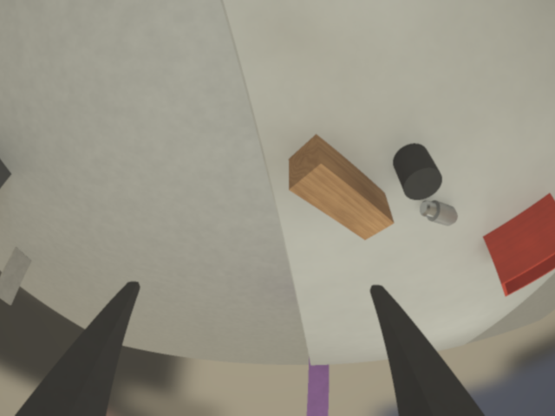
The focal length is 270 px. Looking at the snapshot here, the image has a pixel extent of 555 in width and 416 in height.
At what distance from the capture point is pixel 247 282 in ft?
5.621

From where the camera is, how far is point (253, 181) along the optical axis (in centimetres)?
106.7

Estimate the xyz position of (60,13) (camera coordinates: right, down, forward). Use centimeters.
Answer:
(-68.0, -63.8, 51.0)

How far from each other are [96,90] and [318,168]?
3.130ft

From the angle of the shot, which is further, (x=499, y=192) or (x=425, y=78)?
(x=499, y=192)

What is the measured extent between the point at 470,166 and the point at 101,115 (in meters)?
1.082

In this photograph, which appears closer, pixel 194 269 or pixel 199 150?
pixel 199 150

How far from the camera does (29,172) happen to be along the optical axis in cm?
102.4

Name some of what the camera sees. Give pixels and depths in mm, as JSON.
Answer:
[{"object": "bin", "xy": [531, 244], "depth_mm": 225}, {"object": "cylinder", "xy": [416, 172], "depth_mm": 180}, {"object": "block", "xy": [338, 188], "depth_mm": 189}, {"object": "plug", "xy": [439, 212], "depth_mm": 230}]

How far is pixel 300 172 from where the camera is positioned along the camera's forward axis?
18.9 cm

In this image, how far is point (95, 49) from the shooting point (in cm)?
63.5

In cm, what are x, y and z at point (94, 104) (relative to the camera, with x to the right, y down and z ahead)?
(-66.4, -38.5, 78.7)

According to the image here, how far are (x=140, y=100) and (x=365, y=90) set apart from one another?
86.6 centimetres

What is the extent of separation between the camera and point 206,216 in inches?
48.61

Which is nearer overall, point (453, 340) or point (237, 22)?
point (237, 22)

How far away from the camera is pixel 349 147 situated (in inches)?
8.08

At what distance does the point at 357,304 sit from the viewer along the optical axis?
1.417ft

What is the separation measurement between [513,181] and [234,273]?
61.81 inches
